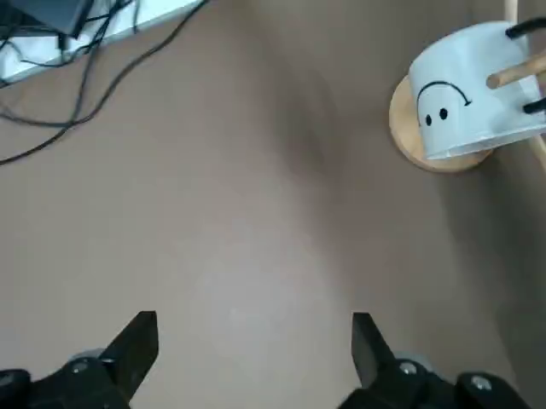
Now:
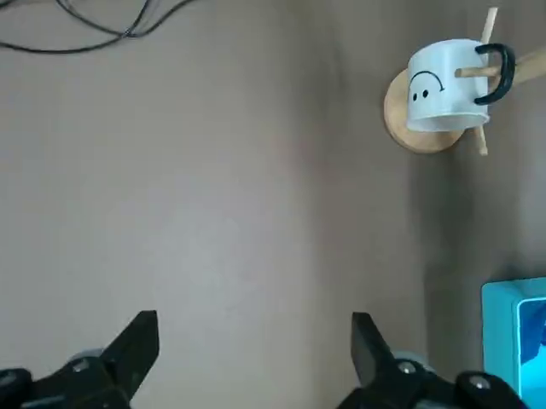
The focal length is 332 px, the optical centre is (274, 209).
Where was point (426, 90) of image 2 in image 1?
[443, 109]
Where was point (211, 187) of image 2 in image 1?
[205, 272]
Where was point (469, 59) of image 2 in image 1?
[499, 48]
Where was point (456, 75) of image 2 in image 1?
[490, 85]
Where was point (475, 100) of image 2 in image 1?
[525, 109]
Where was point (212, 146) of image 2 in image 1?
[196, 224]
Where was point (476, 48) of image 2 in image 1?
[506, 33]
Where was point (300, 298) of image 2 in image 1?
[343, 383]
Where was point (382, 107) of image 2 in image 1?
[388, 127]
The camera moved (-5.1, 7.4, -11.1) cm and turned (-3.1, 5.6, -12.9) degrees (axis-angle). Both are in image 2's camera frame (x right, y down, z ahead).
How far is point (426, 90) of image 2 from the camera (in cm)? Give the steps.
In image 1: (443, 109)
Lens distortion: small
Corrected for the turn = (443, 109) rotated by (3.1, -5.6, 12.9) degrees = (425, 130)
Shift in y = 130 − 90 = 40 px
Pixels from centre = 130 − 209 = -79 px
Depth = (focal length × move down − pixels from centre × move ahead) / shift = (332 × 7.4 − (-79) × (-11.1)) / 40 = (2456.8 − 876.9) / 40 = 1579.9 / 40 = 39.5 cm
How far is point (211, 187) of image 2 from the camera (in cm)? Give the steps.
In image 1: (205, 272)
Lens distortion: small
Corrected for the turn = (205, 272) rotated by (3.1, -5.6, 12.9) degrees = (161, 234)
Shift in x = 161 − 211 = -50 px
Pixels from centre = 161 − 274 = -113 px
Depth = (focal length × move right − pixels from centre × move ahead) / shift = (332 × (-5.1) − (-113) × (-11.1)) / (-50) = (-1693.2 − 1254.3) / (-50) = -2947.5 / (-50) = 59.0 cm
